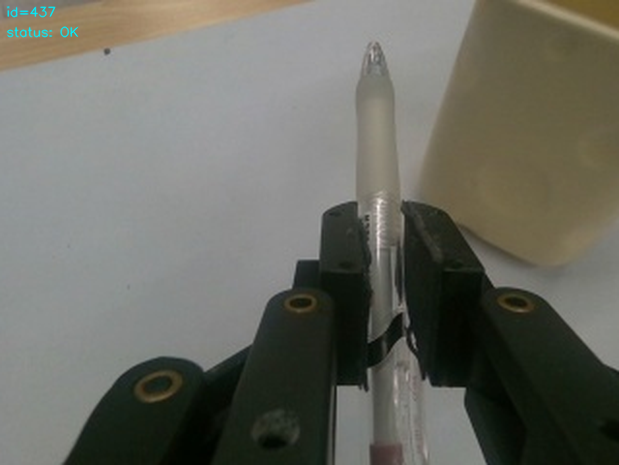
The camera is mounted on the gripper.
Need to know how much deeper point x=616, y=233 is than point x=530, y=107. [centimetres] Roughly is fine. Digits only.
7
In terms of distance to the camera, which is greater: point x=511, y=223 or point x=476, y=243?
point x=476, y=243
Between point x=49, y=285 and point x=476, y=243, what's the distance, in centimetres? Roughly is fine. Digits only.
19
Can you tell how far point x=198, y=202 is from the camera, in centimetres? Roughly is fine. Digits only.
21
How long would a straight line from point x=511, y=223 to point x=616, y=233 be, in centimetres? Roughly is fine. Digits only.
8
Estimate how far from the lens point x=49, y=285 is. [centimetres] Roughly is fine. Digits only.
19
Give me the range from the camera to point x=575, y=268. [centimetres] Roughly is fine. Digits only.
19
